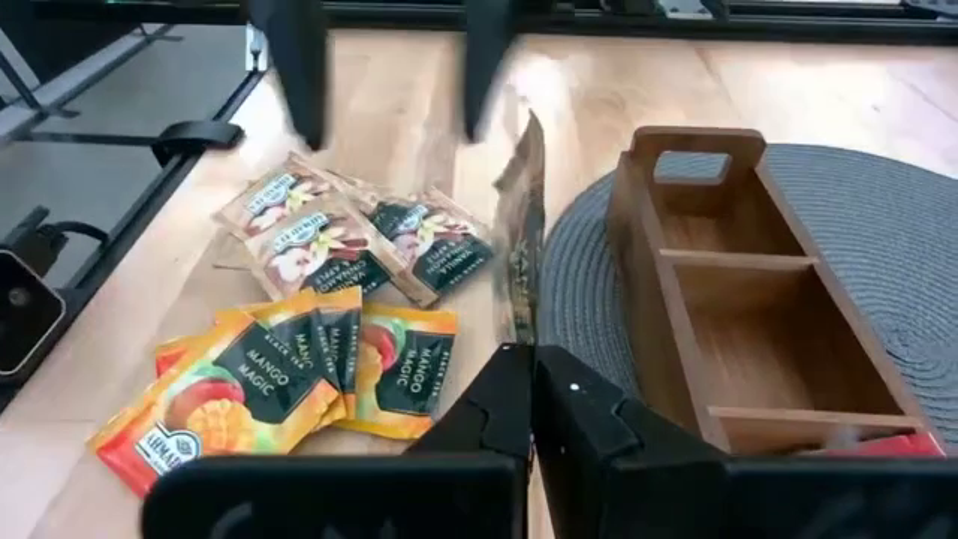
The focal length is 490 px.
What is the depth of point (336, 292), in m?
0.237
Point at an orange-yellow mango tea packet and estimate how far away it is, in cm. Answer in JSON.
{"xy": [407, 336], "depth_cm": 23.5}
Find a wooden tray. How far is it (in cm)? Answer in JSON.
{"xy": [767, 369], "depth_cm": 22.1}
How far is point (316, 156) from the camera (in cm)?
35.1
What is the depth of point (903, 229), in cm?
30.5
